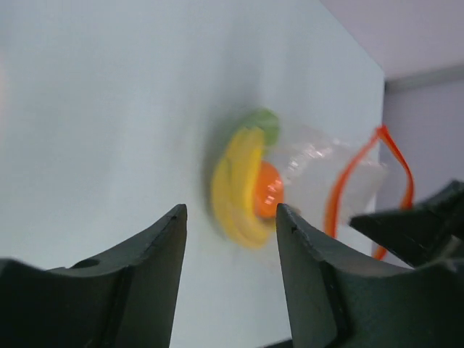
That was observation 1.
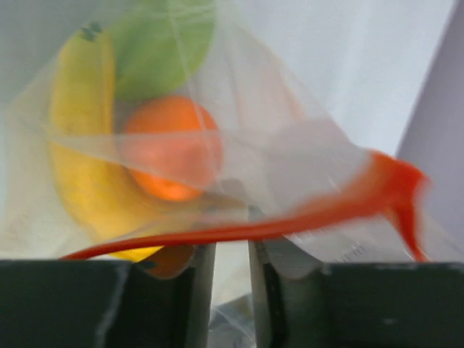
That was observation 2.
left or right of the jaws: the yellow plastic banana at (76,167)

Left

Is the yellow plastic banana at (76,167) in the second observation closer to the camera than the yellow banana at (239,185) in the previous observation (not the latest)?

Yes

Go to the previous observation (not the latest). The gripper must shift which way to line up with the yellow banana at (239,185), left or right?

Right

